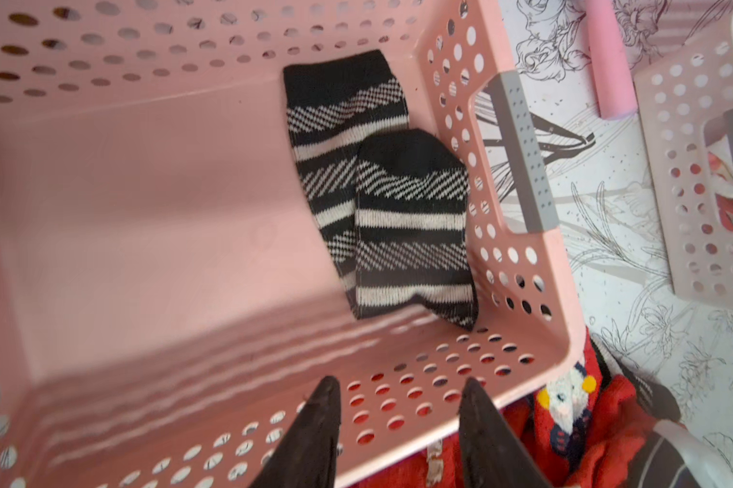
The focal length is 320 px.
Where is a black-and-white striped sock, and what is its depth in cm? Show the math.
Location: (384, 190)
Endpoints: (360, 53), (404, 306)
Apparent size = √((404 - 360)² + (306 - 53)²) = 257 px
Real size ≈ 15.8 cm
Distance from the camera = focal length · real size / apparent size = 320 · 15.8 / 257 = 19.7 cm
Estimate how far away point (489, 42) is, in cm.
16.7
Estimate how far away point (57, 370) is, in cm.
17.8
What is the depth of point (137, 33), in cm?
15.5
